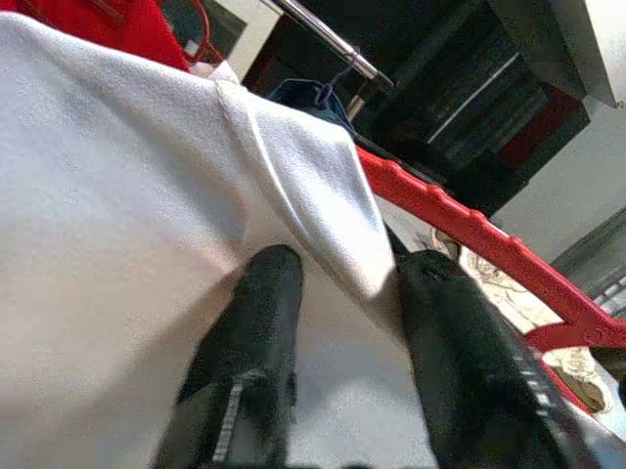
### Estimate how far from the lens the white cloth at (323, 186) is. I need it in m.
Roughly 0.094 meters from the viewpoint.

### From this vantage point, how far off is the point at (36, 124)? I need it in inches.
3.3 inches or so.

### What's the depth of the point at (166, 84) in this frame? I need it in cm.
Close to 7.9 centimeters.

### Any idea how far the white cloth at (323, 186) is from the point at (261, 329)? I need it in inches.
I get 1.6 inches.

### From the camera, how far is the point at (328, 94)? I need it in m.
Somewhere near 0.608 meters.

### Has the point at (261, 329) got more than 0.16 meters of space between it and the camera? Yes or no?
no

